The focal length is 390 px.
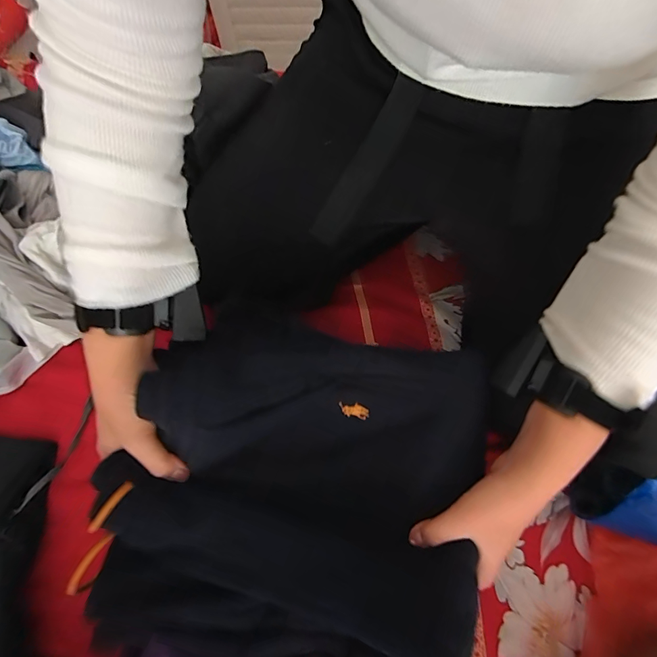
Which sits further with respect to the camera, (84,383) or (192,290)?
(84,383)

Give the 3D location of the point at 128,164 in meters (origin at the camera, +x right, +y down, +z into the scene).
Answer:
(-0.143, -0.116, 0.297)

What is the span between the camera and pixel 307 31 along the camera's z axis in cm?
49.9

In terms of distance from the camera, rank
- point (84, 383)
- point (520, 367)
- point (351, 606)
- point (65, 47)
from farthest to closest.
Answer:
1. point (84, 383)
2. point (520, 367)
3. point (351, 606)
4. point (65, 47)

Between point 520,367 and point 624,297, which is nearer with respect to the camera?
point 624,297

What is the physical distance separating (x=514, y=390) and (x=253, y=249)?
32.3 cm

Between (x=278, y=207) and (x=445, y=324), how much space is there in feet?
0.888

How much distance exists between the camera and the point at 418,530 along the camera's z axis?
0.322 meters

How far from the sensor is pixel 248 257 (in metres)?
0.472

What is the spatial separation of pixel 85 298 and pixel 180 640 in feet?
0.901

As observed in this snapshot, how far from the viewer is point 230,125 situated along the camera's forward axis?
527 mm

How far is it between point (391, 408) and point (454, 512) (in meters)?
0.103

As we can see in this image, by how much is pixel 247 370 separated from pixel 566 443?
25.4cm

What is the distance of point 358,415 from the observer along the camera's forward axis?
0.351 metres

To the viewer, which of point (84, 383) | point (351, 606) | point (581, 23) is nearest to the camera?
point (581, 23)

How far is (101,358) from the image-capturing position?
32.9 cm

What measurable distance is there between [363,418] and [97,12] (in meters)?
0.329

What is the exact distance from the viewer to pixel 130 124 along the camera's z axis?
0.293 m

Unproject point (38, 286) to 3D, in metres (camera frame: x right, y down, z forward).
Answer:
(-0.315, -0.042, 0.444)

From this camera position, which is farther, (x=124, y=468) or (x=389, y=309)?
(x=389, y=309)

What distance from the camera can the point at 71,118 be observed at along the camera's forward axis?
282mm

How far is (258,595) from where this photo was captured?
0.299m

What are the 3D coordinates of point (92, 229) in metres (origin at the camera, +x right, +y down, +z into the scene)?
(-0.171, -0.070, 0.299)
